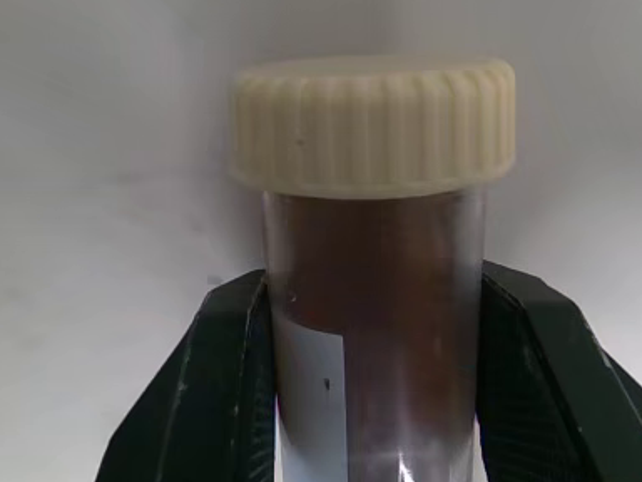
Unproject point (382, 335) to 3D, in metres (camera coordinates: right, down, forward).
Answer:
(0.007, 0.011, 0.076)

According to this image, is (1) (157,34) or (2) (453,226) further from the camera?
(1) (157,34)

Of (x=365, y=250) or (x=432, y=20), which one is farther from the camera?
(x=432, y=20)

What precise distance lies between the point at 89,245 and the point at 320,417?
0.168 feet

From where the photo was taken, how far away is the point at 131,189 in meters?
0.106

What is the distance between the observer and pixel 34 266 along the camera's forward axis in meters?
0.110

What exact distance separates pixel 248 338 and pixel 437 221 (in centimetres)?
2.5

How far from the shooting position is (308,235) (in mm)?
75

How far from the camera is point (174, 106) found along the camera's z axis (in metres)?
0.101

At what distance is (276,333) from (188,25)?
4.8cm

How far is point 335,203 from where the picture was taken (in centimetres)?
7.2

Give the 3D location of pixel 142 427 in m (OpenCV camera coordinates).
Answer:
(-0.017, 0.018, 0.064)

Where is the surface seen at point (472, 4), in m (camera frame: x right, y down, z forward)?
(0.022, -0.035, 0.097)

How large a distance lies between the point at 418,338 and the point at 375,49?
0.046 meters

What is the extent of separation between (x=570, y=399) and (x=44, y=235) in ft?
0.275

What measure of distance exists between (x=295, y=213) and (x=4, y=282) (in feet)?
0.205

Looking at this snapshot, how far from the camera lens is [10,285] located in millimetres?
111

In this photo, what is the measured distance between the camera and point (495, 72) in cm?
7.3

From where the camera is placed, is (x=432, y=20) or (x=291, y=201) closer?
(x=291, y=201)

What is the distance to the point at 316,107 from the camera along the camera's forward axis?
0.068 m

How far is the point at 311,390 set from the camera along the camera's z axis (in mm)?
82
